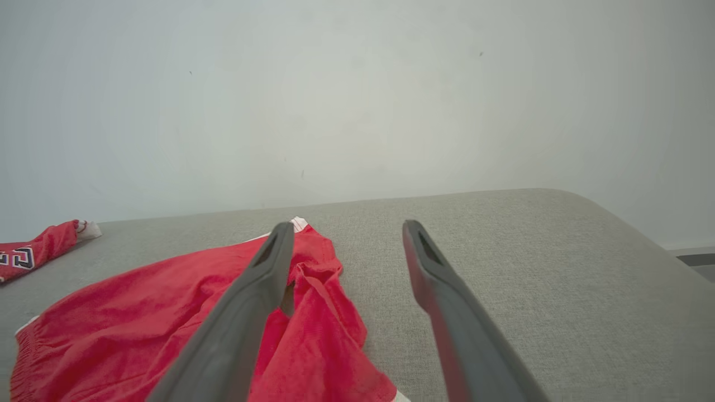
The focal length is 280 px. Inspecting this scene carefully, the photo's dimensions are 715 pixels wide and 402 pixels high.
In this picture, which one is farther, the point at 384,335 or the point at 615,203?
the point at 615,203

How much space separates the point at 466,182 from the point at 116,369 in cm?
63.0

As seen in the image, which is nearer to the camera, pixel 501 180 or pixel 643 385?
pixel 643 385

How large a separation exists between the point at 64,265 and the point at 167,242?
149 mm

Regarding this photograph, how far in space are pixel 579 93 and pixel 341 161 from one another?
50.0cm

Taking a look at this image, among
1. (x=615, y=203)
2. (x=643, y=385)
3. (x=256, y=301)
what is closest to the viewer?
(x=256, y=301)

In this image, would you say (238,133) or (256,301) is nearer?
(256,301)

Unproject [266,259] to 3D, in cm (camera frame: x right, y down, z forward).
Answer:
(-2.9, 1.9, 8.8)

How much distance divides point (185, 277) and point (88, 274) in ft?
0.693

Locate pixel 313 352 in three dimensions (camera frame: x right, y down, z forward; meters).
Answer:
(-0.027, 0.098, 0.175)

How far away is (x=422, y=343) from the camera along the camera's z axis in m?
0.215

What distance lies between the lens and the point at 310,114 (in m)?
0.583

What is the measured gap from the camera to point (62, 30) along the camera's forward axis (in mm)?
547

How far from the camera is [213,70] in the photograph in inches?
22.05

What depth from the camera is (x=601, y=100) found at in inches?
20.83

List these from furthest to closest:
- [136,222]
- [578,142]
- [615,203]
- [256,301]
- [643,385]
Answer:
[615,203] > [578,142] > [136,222] > [643,385] > [256,301]

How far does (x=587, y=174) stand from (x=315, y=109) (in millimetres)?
611

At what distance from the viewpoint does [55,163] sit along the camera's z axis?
68.7 cm

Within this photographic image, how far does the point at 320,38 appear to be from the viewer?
0.522m

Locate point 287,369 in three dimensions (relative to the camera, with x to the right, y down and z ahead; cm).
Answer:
(-4.2, 10.5, 16.8)

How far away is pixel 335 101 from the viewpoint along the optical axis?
570 millimetres

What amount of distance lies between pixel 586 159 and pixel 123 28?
1.011m

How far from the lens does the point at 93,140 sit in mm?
649
